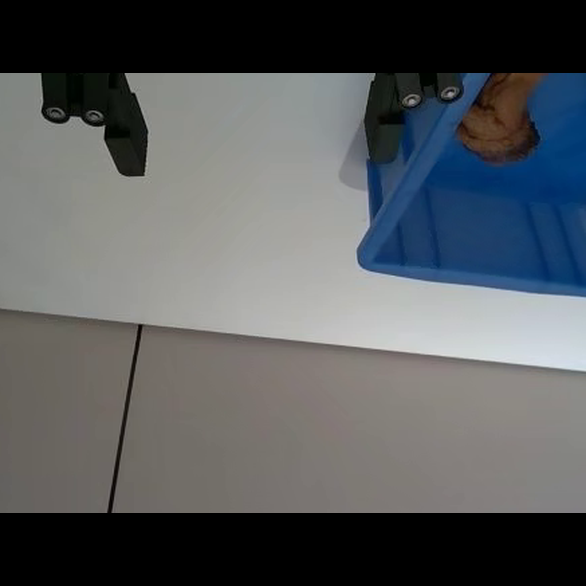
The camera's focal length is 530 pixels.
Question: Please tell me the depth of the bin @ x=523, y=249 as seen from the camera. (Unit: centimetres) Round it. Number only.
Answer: 35

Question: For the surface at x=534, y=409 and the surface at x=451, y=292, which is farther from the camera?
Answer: surface at x=534, y=409

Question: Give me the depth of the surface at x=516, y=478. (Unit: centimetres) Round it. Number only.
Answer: 57

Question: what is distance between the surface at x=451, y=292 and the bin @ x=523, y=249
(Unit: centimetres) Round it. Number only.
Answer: 14

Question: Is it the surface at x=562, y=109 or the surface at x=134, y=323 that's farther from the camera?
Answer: surface at x=134, y=323

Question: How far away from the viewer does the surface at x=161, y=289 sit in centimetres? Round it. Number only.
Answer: 49

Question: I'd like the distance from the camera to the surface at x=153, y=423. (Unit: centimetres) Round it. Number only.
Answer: 51

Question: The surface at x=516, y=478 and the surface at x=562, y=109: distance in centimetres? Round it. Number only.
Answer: 41

